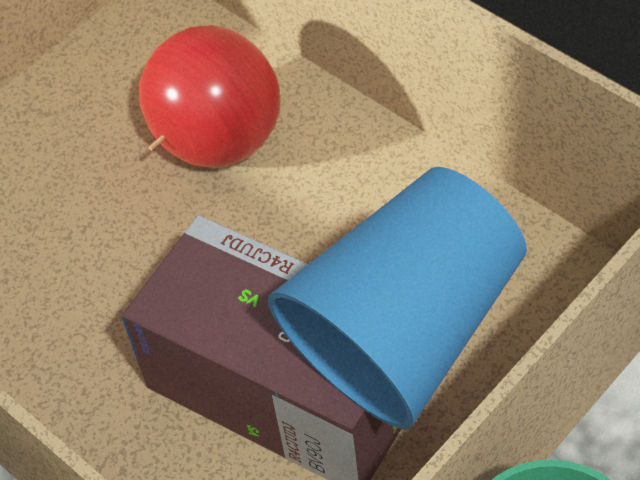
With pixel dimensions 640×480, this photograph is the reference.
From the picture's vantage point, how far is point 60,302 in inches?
29.57

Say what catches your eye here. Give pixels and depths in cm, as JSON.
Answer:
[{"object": "cup", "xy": [402, 293], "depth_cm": 56.3}]

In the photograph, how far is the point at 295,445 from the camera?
2.189 ft

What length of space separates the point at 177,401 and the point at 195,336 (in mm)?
71

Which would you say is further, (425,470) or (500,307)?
(500,307)

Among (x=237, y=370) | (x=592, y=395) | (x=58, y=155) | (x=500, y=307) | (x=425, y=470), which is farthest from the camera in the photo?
(x=58, y=155)

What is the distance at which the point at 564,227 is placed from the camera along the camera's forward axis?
754 mm

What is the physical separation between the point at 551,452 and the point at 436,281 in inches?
6.13

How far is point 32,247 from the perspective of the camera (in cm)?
77.3

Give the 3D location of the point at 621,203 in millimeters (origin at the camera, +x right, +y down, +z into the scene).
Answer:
(152, -18, 710)

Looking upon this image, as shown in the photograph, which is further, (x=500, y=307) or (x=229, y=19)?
(x=229, y=19)

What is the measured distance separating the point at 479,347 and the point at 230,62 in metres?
0.20

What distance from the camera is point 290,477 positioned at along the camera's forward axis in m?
0.68

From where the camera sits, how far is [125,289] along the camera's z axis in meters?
0.75

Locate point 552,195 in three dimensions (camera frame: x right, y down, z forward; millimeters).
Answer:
(124, -24, 750)

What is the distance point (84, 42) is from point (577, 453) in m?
0.39

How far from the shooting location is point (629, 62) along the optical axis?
3.979ft

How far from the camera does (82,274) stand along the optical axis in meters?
0.76
